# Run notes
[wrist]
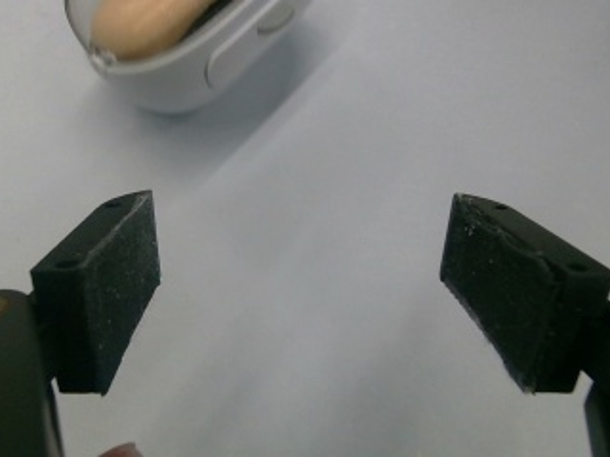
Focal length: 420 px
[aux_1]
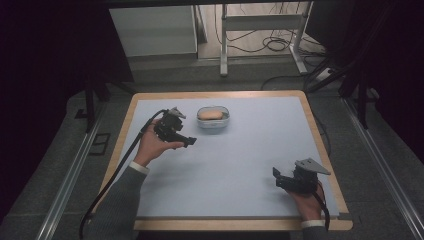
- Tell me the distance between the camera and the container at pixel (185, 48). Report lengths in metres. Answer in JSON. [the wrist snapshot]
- {"result_m": 0.164}
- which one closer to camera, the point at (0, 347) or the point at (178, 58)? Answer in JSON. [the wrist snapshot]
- {"result": "point at (0, 347)"}
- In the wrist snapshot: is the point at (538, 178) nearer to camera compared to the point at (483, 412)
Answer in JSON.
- {"result": false}
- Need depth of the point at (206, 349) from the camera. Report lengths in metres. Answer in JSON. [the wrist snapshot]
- {"result_m": 0.188}
